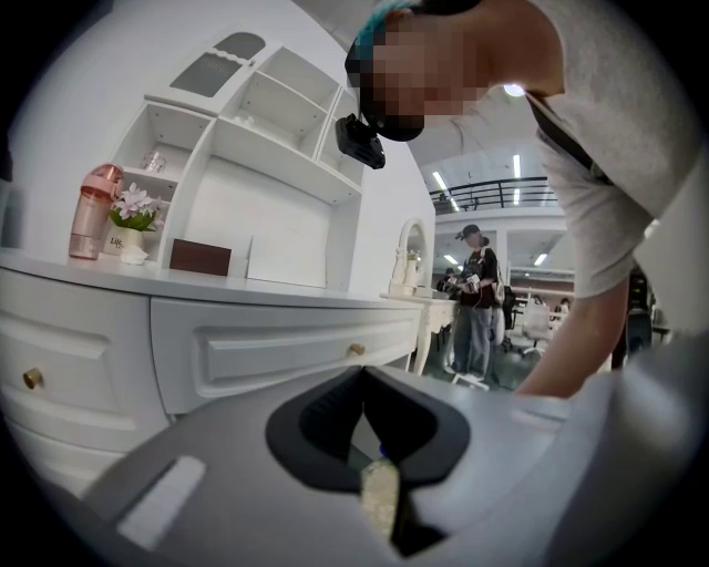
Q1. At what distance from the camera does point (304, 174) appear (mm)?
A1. Maybe 664 millimeters.

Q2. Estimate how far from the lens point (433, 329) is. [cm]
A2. About 114.9 centimeters.

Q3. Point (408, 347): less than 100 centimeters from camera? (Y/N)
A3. Y.

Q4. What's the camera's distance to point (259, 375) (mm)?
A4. 193 millimeters.

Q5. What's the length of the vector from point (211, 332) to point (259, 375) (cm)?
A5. Best guess: 8.9 centimeters.

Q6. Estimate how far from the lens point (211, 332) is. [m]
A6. 0.150 meters from the camera.

